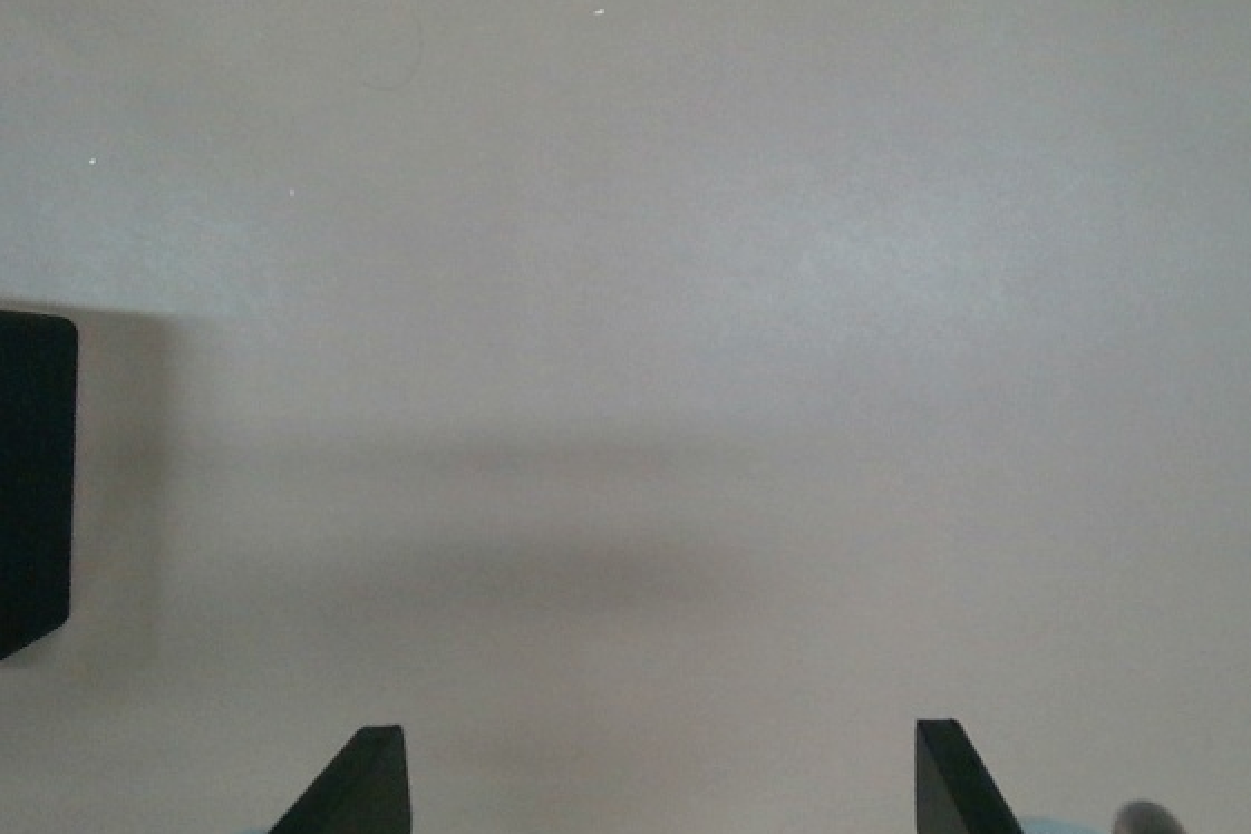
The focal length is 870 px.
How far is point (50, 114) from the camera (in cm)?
58.4
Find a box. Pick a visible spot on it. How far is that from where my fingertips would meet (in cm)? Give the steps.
Where the fingertips would meet: pixel (662, 736), depth ≈ 16.4 cm
Box: pixel (32, 476), depth ≈ 56.1 cm
Ahead = object depth − fingertip depth = 56.1 − 16.4 = 39.7 cm
Right of the fingertips ≈ -44.0 cm
Down from the fingertips ≈ -2.5 cm
Straight-line distance = √(ahead² + right² + down²) = √(39.7² + (-44.0)² + (-2.5)²) = 59.3 cm
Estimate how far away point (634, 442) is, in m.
0.597
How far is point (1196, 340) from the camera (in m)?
0.583
